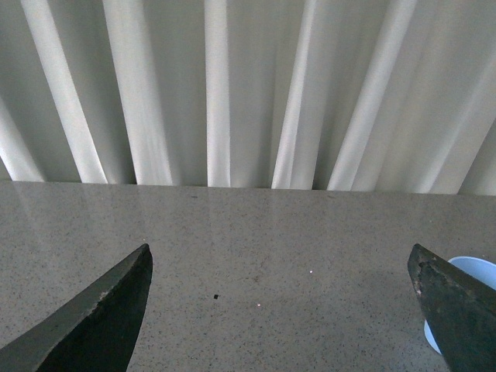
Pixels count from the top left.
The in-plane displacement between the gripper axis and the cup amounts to 25 cm to the right and 17 cm down.
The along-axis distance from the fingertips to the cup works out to 17 cm.
